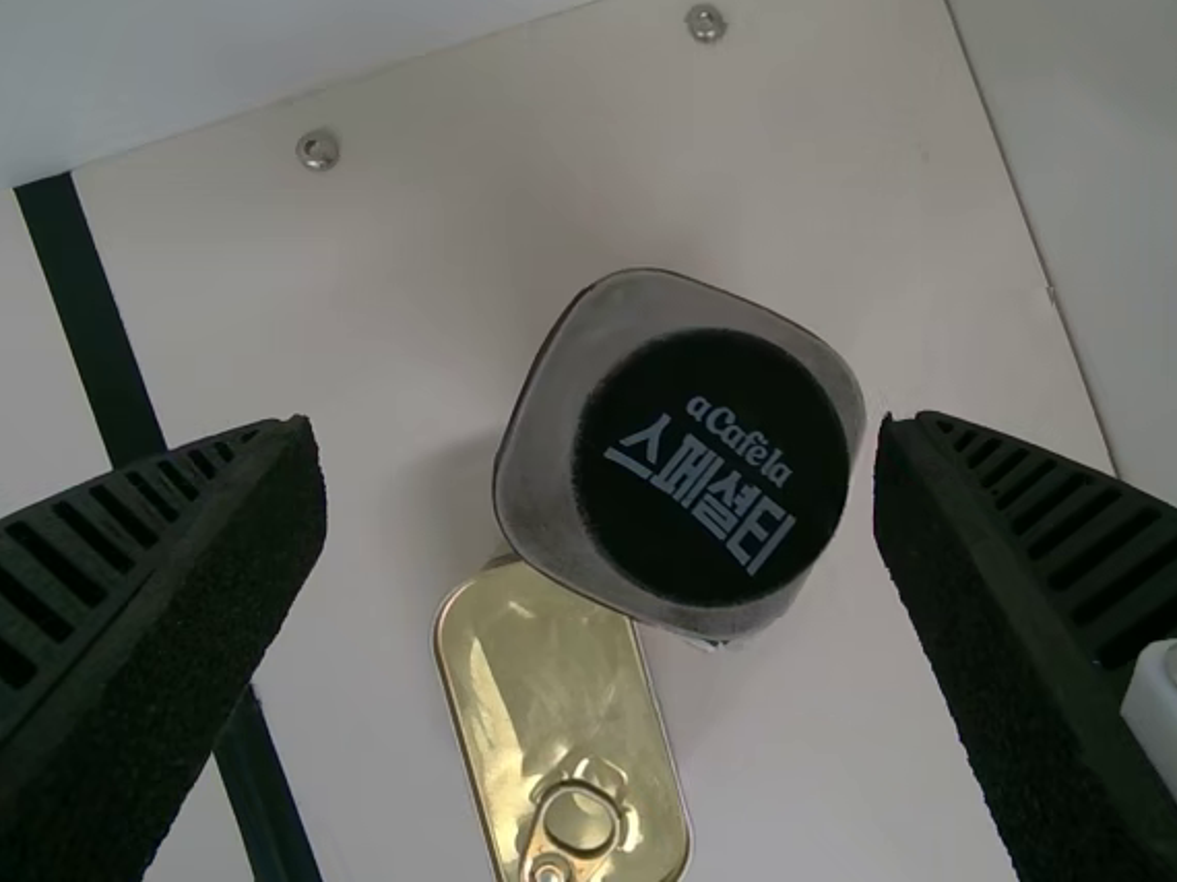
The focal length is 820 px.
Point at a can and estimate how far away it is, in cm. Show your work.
Pixel: (544, 674)
Edge pixels: (462, 755), (655, 702)
Apparent size = √((655 − 462)² + (755 − 702)²) = 200 px
Physical size ≈ 5.5 cm
Distance = focal length × physical size ÷ apparent size = 820 × 5.5 ÷ 200 = 22.6 cm
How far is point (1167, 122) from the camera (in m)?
0.217
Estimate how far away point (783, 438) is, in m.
0.111
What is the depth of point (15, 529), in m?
0.082
